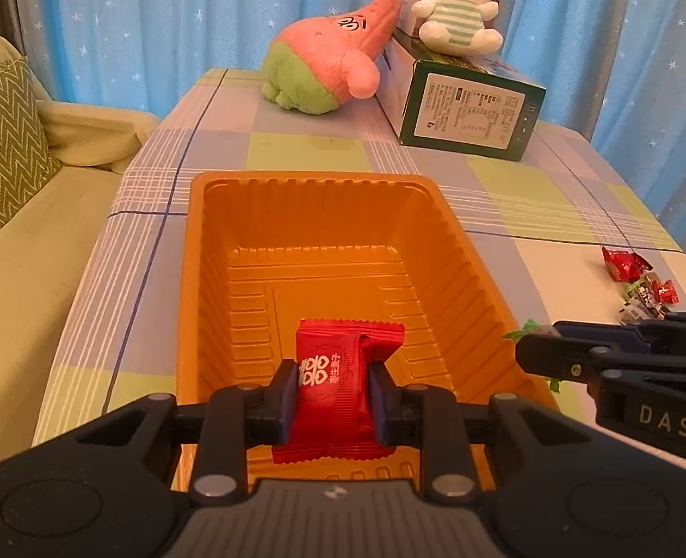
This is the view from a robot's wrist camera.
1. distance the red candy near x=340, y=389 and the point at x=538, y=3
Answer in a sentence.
As the crow flies, the red candy near x=340, y=389 to the point at x=538, y=3 is 36.4 in.
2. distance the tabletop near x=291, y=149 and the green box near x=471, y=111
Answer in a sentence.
As the crow flies, the tabletop near x=291, y=149 to the green box near x=471, y=111 is 9.9 in.
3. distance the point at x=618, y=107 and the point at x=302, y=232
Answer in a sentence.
As the crow flies, the point at x=618, y=107 to the point at x=302, y=232 is 35.2 in.
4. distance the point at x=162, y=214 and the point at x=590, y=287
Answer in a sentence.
As the crow flies, the point at x=162, y=214 to the point at x=590, y=287 is 18.3 in.
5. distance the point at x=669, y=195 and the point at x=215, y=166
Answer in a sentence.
As the crow flies, the point at x=669, y=195 to the point at x=215, y=166 is 46.1 in.
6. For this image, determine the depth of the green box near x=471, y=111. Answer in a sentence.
The depth of the green box near x=471, y=111 is 20.0 in.
